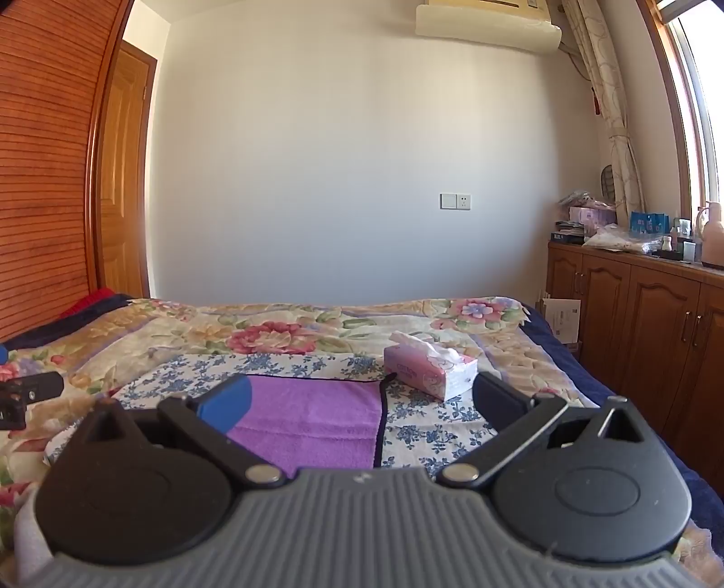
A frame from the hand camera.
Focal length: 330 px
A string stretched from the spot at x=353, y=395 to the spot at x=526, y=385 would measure 0.35 meters.
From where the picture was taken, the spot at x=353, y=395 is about 0.55 meters away.
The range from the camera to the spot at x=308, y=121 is 1.72 meters.
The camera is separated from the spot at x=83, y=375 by 0.56 meters.
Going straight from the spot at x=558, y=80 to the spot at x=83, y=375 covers 2.66 meters.
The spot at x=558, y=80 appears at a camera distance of 1.55 meters.
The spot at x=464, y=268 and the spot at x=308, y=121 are 1.24 meters apart.
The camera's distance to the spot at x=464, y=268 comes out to 1.86 meters.
